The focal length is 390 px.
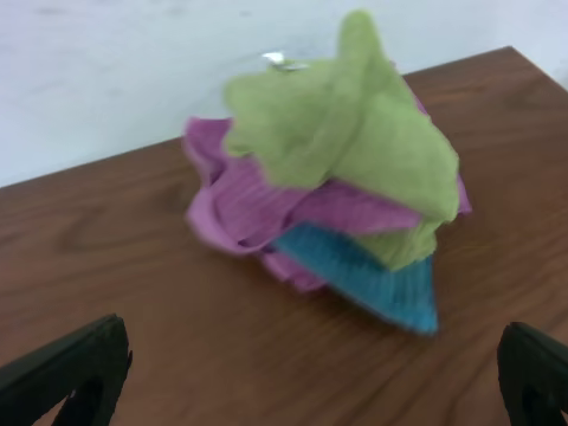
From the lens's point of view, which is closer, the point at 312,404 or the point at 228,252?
the point at 312,404

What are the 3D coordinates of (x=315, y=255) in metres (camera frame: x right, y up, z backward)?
(0.024, -0.032, -0.288)

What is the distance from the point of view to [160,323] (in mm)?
302

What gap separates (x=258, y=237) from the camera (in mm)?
293

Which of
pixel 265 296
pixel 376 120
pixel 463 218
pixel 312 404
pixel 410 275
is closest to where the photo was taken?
pixel 376 120

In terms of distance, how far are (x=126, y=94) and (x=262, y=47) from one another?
145 millimetres

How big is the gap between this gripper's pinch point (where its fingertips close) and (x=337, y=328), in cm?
20.1

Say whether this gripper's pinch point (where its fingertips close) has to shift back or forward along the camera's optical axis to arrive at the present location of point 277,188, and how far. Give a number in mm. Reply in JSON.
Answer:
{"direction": "forward", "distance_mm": 174}

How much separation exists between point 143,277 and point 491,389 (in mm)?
276

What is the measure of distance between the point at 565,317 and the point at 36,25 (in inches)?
18.97

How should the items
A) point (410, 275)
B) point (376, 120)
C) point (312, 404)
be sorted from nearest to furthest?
1. point (376, 120)
2. point (312, 404)
3. point (410, 275)

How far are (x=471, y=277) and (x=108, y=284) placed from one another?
0.971ft

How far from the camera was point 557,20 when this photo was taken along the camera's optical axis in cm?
49.6

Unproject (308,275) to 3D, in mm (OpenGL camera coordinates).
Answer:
(19, -48, -298)

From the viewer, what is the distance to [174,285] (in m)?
0.319

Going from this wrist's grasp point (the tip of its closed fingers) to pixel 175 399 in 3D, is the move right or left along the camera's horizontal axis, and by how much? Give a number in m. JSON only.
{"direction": "left", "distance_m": 0.080}

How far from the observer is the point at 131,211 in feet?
1.205

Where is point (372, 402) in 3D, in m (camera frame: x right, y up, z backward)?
(0.060, -0.128, -0.255)

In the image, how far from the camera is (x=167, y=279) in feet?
1.059

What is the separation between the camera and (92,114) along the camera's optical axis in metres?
0.397

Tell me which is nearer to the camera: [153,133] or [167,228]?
[167,228]

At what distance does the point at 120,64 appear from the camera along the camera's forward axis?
373mm

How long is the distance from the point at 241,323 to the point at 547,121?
1.233 feet

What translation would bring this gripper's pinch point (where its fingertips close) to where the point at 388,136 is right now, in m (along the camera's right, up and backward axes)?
(0.059, 0.082, -0.141)

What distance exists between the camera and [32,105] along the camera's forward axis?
373 mm

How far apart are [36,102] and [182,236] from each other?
0.190m
